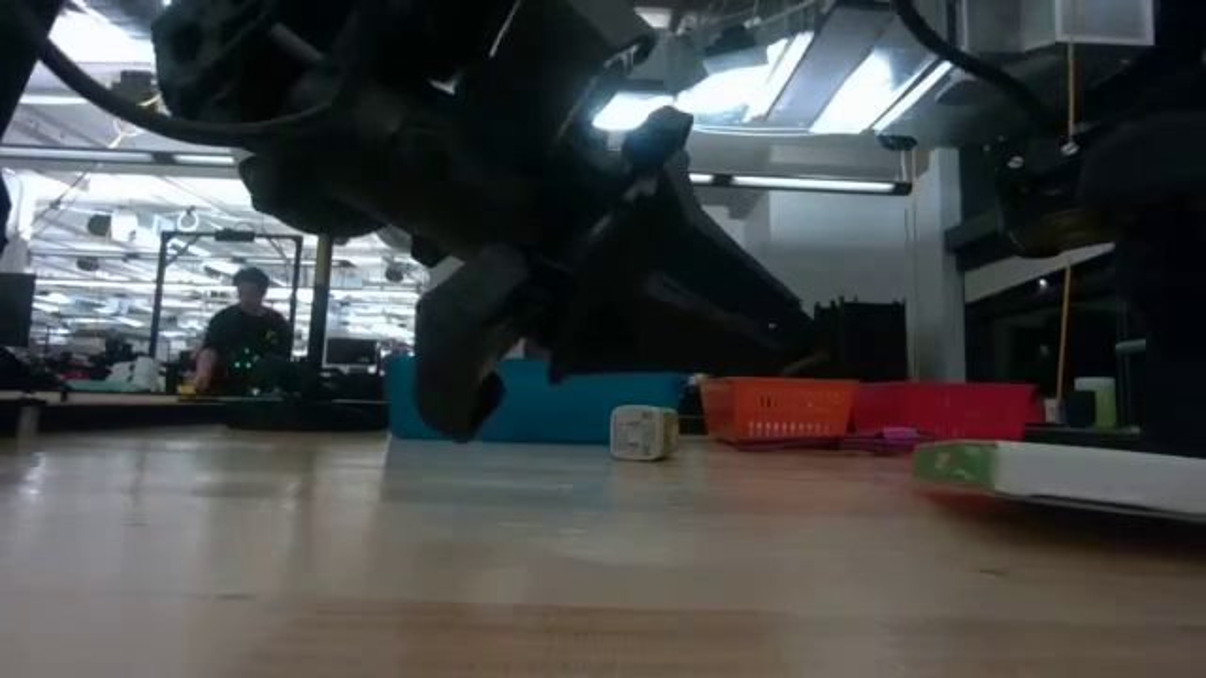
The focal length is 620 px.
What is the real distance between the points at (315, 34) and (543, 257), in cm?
14.6
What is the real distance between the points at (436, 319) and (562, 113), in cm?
7.6
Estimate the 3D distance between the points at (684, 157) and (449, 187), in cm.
9.5
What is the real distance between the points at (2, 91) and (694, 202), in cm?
42.5
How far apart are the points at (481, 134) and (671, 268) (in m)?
0.09
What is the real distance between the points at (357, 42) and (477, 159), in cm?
9.3
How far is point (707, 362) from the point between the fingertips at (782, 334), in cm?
3.2
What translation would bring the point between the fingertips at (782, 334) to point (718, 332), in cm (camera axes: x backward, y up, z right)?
1.9, 0.0, -2.7
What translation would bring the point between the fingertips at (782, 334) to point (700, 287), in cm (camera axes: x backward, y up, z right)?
-2.5, 1.9, -2.7
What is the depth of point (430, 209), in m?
0.23
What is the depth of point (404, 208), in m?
0.23
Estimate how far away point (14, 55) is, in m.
0.36
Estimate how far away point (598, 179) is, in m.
0.25
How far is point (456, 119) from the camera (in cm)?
22.4
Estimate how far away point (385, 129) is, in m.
0.22
